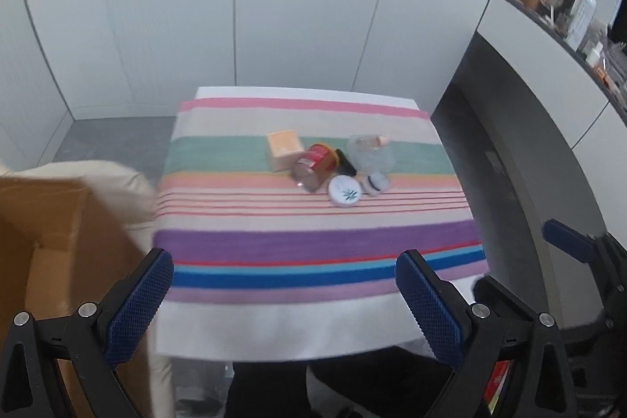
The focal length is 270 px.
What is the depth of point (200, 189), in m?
0.436
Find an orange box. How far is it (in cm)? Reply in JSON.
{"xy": [284, 150], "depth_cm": 44.4}
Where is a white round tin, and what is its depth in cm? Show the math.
Location: (344, 191)
Endpoints: (327, 191), (362, 191)
Size in pixels = 362 - 327 = 35 px
Physical size: about 6.0 cm
Depth = focal length * physical size / size in pixels = 270 * 6.0 / 35 = 46.3 cm
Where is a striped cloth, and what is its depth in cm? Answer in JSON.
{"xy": [285, 243], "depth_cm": 39.5}
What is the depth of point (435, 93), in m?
1.046
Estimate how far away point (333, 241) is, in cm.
40.4
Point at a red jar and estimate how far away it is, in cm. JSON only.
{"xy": [314, 163], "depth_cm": 42.0}
